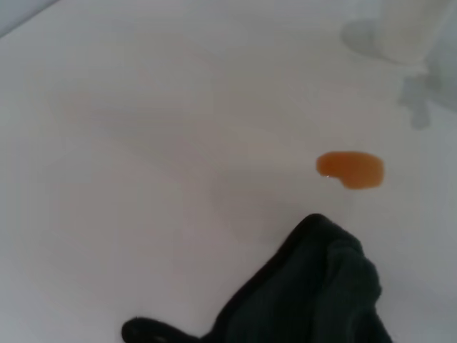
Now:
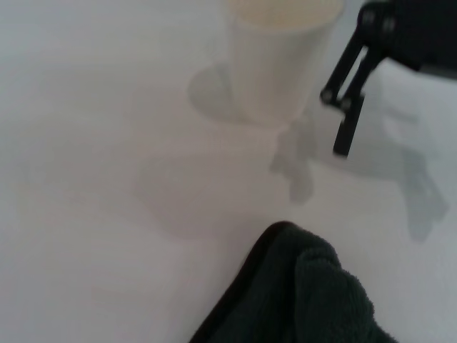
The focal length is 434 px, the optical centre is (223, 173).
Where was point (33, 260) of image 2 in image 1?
[233, 106]
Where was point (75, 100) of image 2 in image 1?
[259, 23]
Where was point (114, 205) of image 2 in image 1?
[284, 88]
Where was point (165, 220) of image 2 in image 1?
[317, 102]
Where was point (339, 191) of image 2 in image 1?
[445, 109]
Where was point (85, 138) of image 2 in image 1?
[266, 47]
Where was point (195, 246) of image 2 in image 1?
[336, 119]
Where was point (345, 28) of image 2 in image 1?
out of view
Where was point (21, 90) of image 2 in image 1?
[223, 12]
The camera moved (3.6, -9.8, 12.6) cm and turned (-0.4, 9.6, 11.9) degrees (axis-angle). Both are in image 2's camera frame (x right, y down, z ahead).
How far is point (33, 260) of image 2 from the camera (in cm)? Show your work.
Match in image 1: (233, 106)
Lens distortion: small
Without the rotation = (233, 106) rotated by (0.4, -9.6, -11.9) degrees = (146, 109)
Shift in y = 109 - 260 = -151 px
Pixels from centre = 109 - 173 = -64 px
Depth = (focal length * move down - pixels from centre * move ahead) / shift = (434 * (-9.8) - (-64) * 12.6) / (-151) = (-4253.2 - (-806.4)) / (-151) = -3446.8 / (-151) = 22.8 cm
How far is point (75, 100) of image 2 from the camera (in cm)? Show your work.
Match in image 1: (259, 23)
Lens distortion: small
Without the rotation = (259, 23) rotated by (0.4, -9.6, -11.9) degrees = (154, 22)
Shift in x = 154 - 75 = 79 px
Pixels from centre = 154 - 223 = -69 px
Depth = (focal length * move right - pixels from centre * move ahead) / shift = (434 * 3.6 - (-69) * 12.6) / 79 = (1562.4 - (-869.4)) / 79 = 2431.8 / 79 = 30.8 cm
